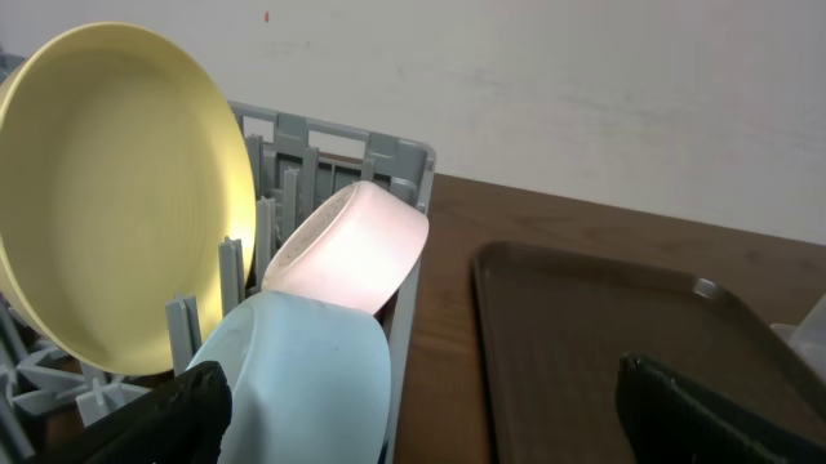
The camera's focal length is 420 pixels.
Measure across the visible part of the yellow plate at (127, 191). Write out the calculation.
Physical size ~ 17.4 cm
Edges: (127, 25), (127, 373)
Size in the image = 373 - 25 = 348 px
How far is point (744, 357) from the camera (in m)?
0.39
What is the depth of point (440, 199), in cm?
55.6
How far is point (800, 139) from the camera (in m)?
0.58
